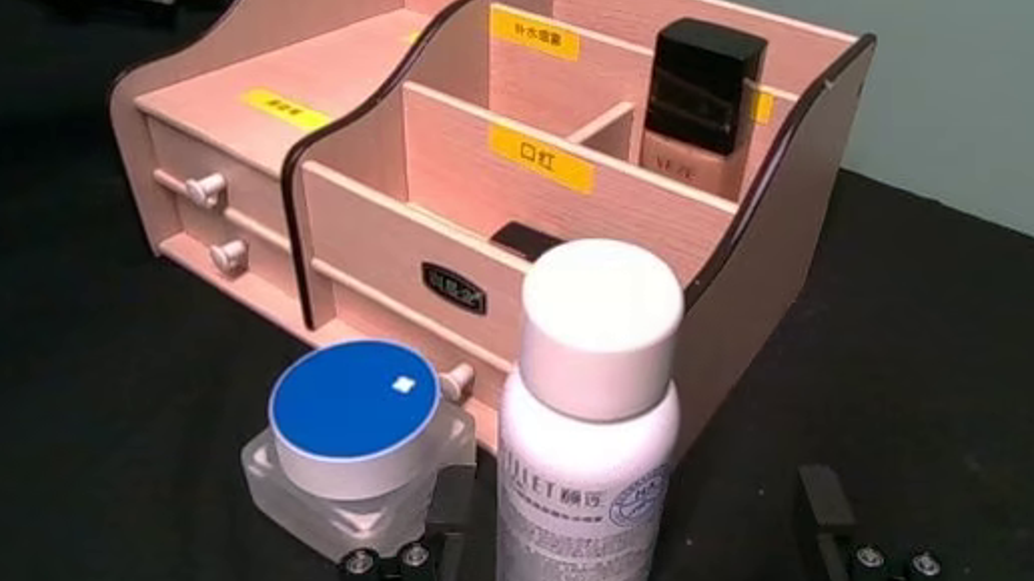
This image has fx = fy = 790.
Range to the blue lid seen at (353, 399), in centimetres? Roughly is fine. 26 centimetres
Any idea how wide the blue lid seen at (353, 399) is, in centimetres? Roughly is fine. 5 centimetres
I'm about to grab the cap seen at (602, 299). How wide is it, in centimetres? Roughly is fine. 3 centimetres
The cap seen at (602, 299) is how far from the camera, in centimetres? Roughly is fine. 17 centimetres
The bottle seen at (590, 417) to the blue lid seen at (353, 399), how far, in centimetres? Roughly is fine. 11 centimetres
